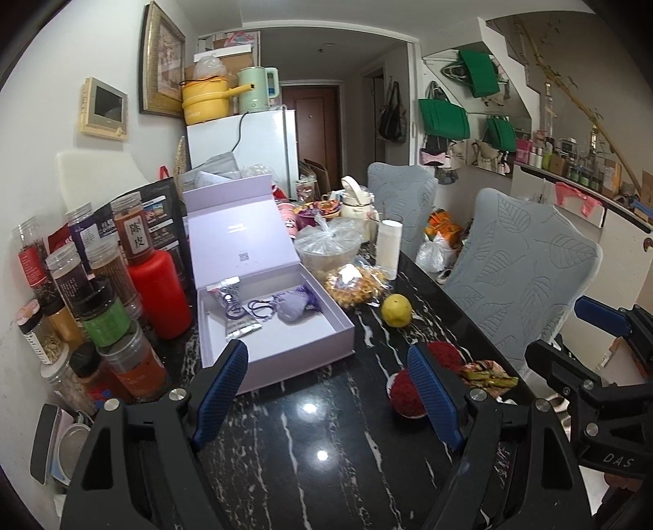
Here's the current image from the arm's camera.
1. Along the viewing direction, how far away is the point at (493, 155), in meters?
1.84 metres
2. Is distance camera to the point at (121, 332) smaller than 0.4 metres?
yes
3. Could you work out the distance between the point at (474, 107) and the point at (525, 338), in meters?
2.34 metres
